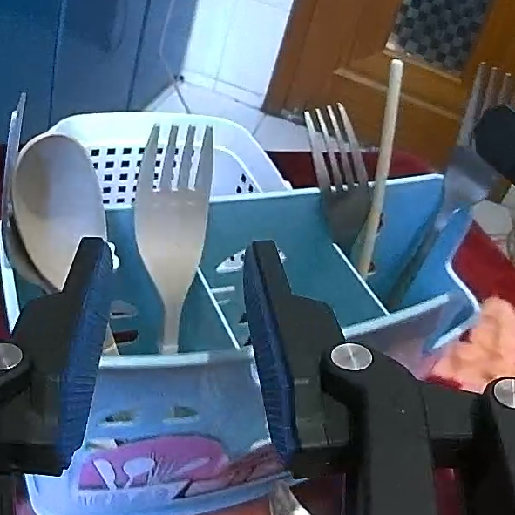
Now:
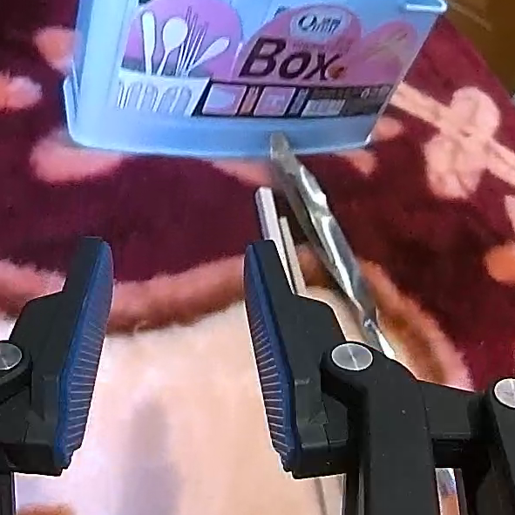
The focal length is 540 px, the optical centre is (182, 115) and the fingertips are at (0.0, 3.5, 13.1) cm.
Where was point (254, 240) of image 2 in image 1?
out of view
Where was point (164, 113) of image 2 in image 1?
[140, 502]
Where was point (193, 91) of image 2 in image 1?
[171, 488]
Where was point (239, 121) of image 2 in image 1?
[231, 488]
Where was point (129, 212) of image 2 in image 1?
out of view
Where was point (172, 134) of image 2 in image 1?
[155, 509]
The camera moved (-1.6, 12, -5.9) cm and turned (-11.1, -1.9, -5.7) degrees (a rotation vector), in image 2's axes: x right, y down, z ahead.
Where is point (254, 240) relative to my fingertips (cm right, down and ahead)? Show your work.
Match in image 1: out of view, so can't triangulate
Depth by eye ≈ 24.6 cm
Right of the camera ≈ 3.3 cm
Down from the camera ≈ 5.9 cm
From the fingertips = (right, down, depth) - fingertips = (3.3, 5.9, 24.6) - (0.0, 3.5, 13.1) = (3.3, 2.4, 11.5) cm
Would the fingertips close on that exact spot? no
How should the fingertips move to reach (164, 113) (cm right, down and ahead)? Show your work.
Match in image 1: (140, 502)
Lens distortion: too large to triangulate
Depth by eye ≈ 26.4 cm
Right of the camera = (x - centre x) · depth / focal length = (164 - 182) · 26.4 / 540 = -0.9 cm
Down from the camera = (y - centre y) · depth / focal length = (113 - 115) · 26.4 / 540 = -0.1 cm
From the fingertips = (right, down, depth) - fingertips = (-0.9, -0.1, 26.4) - (0.0, 3.5, 13.1) = (-0.9, -3.6, 13.3) cm
Would the fingertips close on that exact spot? no
